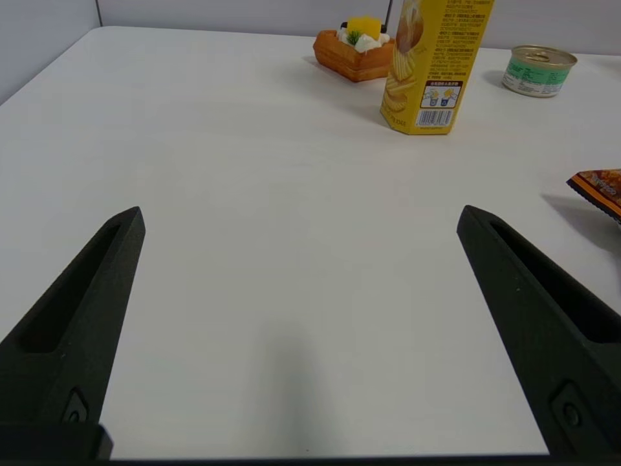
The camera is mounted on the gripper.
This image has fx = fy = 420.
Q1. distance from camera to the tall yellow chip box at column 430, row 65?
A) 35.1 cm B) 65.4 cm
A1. A

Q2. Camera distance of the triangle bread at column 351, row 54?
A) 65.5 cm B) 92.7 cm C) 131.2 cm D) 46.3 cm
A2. D

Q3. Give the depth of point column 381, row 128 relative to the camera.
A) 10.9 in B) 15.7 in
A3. B

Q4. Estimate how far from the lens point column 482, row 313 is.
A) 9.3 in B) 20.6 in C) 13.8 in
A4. A

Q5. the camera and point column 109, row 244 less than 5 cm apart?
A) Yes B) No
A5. B

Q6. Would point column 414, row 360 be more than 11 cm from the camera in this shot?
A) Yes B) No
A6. A

